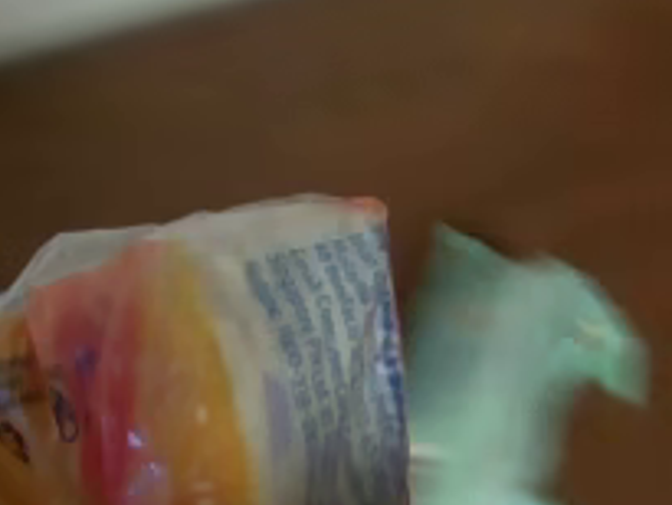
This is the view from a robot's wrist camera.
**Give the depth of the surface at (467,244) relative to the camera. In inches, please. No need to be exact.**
The estimated depth of the surface at (467,244) from the camera is 14 inches.

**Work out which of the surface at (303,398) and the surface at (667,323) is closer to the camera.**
In the depth comparison of the surface at (303,398) and the surface at (667,323), the closer one is the surface at (303,398).

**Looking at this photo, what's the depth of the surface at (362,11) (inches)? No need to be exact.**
Relative to the camera, the surface at (362,11) sits at a depth of 15 inches.

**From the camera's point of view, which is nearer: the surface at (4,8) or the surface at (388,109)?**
Measured from the camera, the closer of the surface at (4,8) and the surface at (388,109) is the surface at (4,8).

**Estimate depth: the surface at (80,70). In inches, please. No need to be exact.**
In camera coordinates, the surface at (80,70) has a depth of 13 inches.

